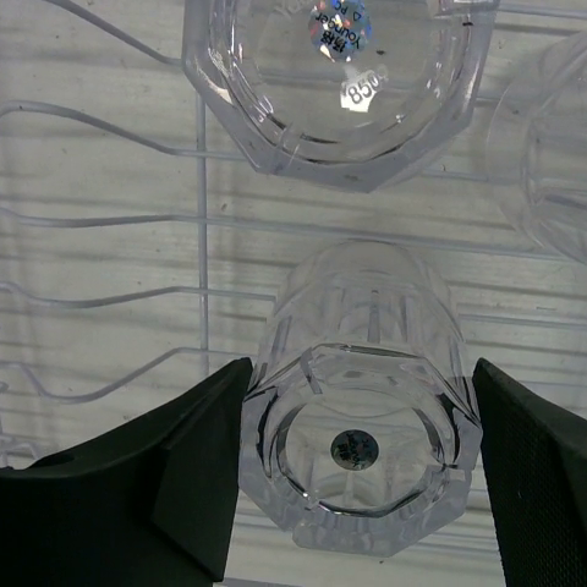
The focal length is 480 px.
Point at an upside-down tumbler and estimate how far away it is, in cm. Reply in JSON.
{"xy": [357, 453], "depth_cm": 12.6}
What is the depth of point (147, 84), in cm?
20.5
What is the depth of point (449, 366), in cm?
13.1
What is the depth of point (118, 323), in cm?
24.4
